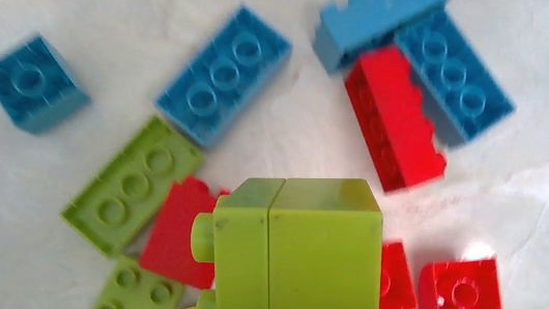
How long is the long red brick at (394, 116), as best you can tell?
1. 25.5 centimeters
2. 6.3 centimeters
3. 3.1 centimeters
4. 12.7 centimeters
-> 2
Estimate depth: the small blue brick at (34, 84).
1. 18.1 centimeters
2. 8.8 centimeters
3. 37.4 centimeters
-> 1
Work out whether the lime green brick at (300, 261) or the green plate is the more distant one.
1. the lime green brick
2. the green plate
-> 2
I want to know how far the long red brick at (394, 116) is from the camera.
1. 18.3 centimeters
2. 5.4 centimeters
3. 9.9 centimeters
-> 1
Give the depth of the blue three-stud-long brick at (225, 75) relative to the camera.
1. 19.1 centimeters
2. 7.8 centimeters
3. 5.0 centimeters
4. 12.3 centimeters
-> 1
